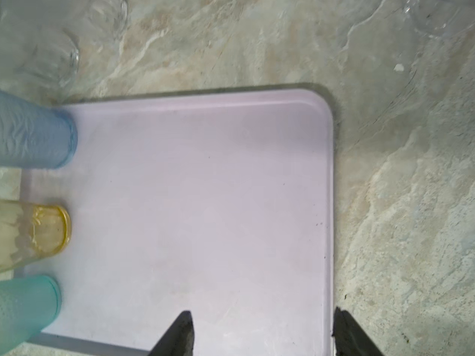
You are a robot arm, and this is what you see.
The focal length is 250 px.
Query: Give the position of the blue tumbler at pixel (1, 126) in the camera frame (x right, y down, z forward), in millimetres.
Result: [-240, -46, 233]
